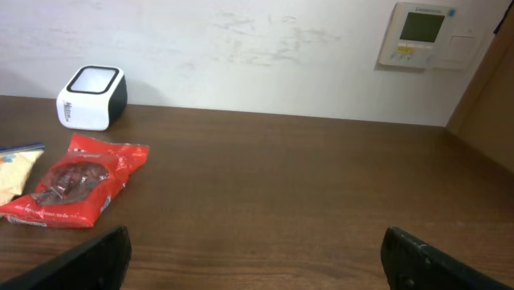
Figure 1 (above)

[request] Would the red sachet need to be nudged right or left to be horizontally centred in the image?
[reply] right
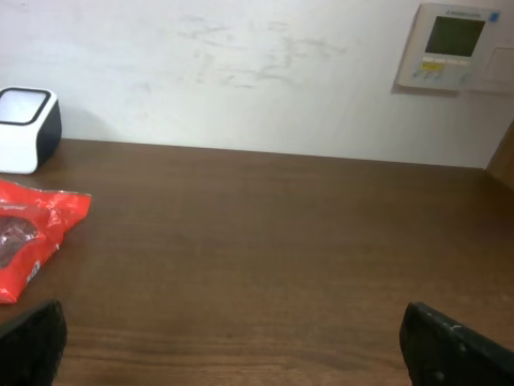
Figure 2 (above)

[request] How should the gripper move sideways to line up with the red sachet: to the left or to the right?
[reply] left
